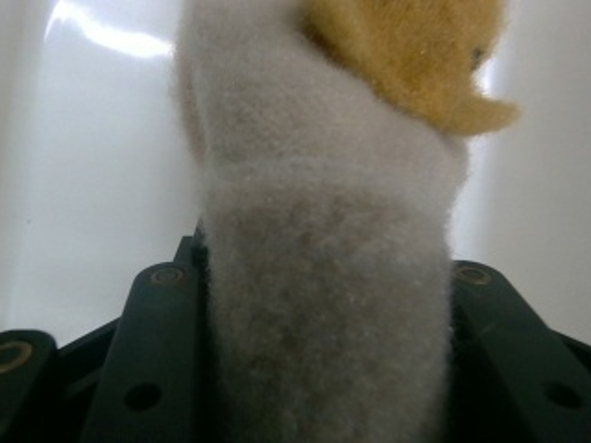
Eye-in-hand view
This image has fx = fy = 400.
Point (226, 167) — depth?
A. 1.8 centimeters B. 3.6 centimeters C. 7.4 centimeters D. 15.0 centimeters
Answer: C.
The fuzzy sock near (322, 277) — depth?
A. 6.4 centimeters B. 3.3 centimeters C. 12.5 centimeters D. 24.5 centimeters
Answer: A.
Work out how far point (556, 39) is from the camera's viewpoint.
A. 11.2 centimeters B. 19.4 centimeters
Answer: B.
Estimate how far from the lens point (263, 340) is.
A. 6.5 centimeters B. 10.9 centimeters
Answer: A.
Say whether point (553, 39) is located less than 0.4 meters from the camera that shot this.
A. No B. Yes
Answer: B.
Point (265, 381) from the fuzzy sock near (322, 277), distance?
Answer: 1.9 centimeters
